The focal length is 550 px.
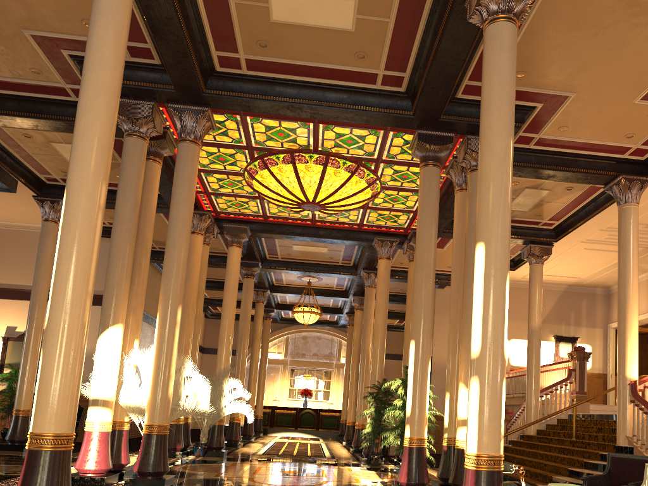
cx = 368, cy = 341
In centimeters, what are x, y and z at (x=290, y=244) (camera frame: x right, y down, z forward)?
(-238, -293, 1669)

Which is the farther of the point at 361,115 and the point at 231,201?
the point at 231,201

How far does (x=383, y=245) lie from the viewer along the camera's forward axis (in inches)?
574

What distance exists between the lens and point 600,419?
1259cm

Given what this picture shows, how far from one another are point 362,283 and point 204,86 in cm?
1193

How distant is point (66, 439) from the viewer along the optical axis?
4832 millimetres

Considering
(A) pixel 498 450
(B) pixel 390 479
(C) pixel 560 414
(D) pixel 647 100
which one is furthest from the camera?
(C) pixel 560 414

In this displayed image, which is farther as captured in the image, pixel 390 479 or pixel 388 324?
pixel 388 324

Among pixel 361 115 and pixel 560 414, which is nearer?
pixel 361 115

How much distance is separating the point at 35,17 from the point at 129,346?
474cm

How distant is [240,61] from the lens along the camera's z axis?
7980mm

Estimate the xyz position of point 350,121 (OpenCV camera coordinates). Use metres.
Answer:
(-0.31, -3.55, 8.87)

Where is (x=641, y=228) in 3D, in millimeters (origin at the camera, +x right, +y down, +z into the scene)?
(6985, -2878, 14104)

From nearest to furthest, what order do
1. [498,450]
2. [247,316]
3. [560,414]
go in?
1. [498,450]
2. [560,414]
3. [247,316]

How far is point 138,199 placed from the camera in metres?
8.63

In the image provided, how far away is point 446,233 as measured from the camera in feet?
45.9

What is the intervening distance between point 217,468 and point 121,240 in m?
4.90

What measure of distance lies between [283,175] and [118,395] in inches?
206

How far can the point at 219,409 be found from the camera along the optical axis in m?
13.3

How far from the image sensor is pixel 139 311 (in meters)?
9.17

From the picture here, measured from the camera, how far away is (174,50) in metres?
7.34

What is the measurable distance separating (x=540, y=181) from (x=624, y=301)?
123 inches

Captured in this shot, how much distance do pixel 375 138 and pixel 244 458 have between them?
8036 millimetres
